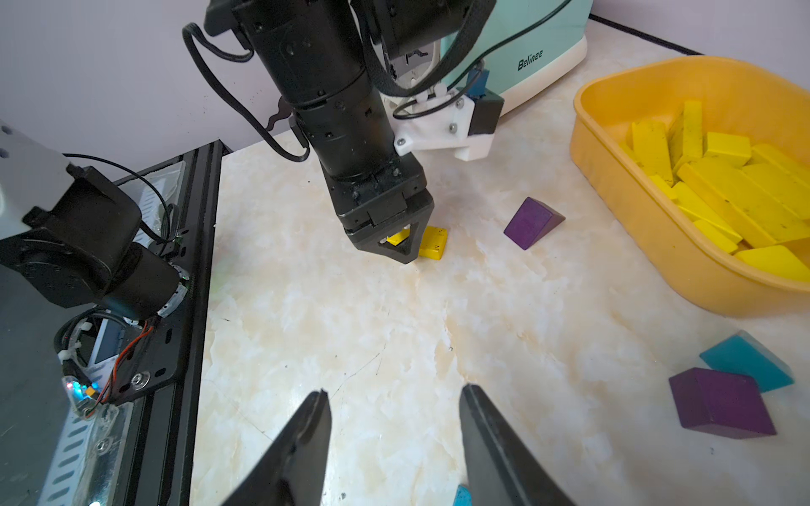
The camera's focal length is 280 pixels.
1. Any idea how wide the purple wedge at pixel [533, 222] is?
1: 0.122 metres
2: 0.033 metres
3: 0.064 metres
2
